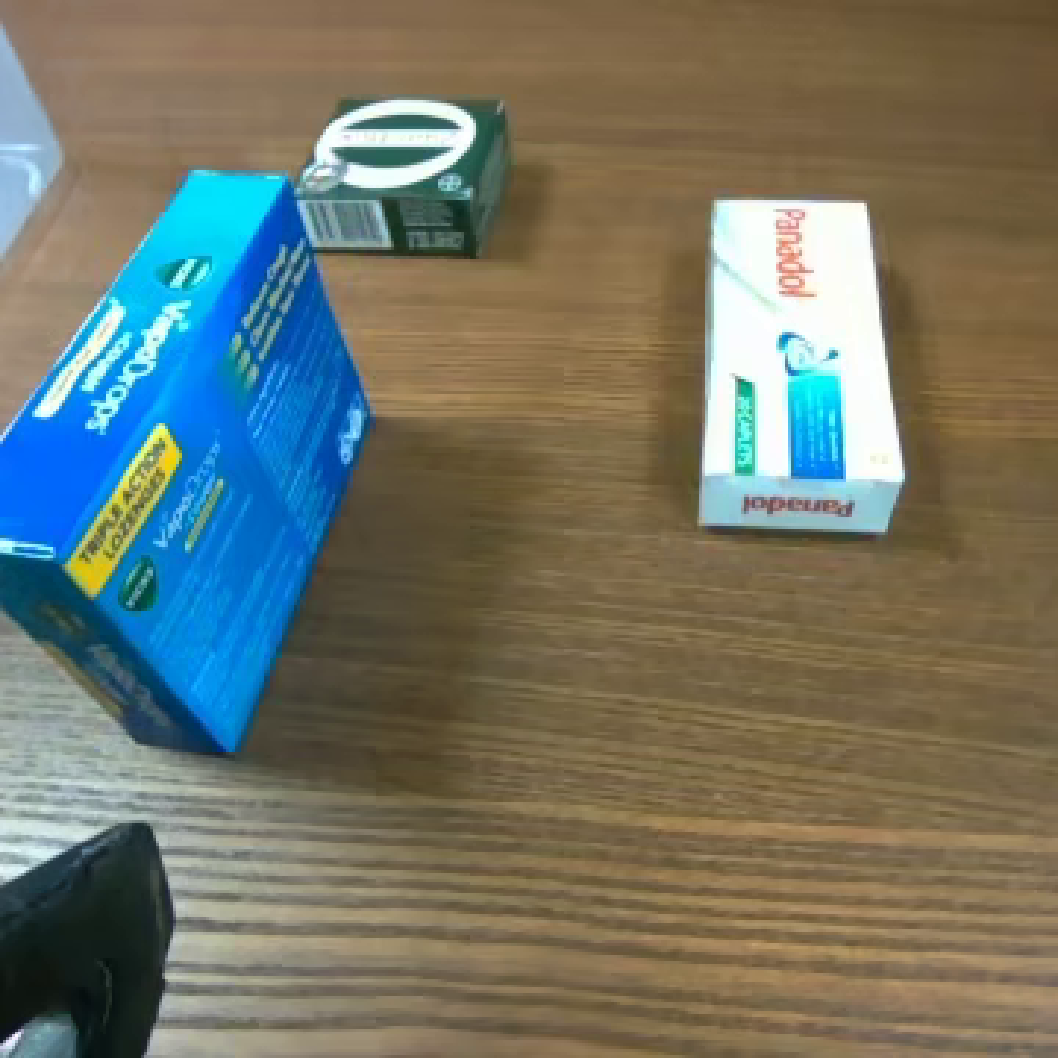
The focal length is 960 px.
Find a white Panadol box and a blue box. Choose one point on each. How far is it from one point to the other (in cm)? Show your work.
White Panadol box: pixel (806, 471), depth: about 24.0 cm
Blue box: pixel (133, 527), depth: about 17.5 cm
Offset across the image: about 13.5 cm
Depth offset = 24.0 - 17.5 = 6.5 cm
Distance = sqrt(offset across the image^2 + depth offset^2) = sqrt(13.5^2 + 6.5^2) = 15.0 cm
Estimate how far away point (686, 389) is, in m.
0.29
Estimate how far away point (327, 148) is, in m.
0.33
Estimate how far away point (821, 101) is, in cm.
39.4
